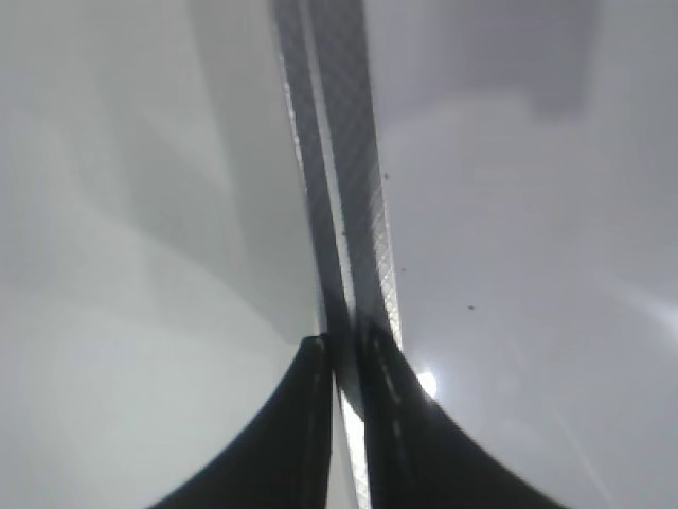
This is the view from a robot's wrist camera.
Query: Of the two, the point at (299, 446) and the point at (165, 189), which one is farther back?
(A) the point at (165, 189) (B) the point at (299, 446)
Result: A
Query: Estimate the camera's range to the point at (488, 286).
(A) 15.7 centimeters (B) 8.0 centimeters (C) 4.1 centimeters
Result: A
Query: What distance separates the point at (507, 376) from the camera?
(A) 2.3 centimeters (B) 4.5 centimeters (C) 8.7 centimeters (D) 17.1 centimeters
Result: D
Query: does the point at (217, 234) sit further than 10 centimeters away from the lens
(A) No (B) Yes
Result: B
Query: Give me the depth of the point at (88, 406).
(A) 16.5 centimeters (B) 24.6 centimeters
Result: A
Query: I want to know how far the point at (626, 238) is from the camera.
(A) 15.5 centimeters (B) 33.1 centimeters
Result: A
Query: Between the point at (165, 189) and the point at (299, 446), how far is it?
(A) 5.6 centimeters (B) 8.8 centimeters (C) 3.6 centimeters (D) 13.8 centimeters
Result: B
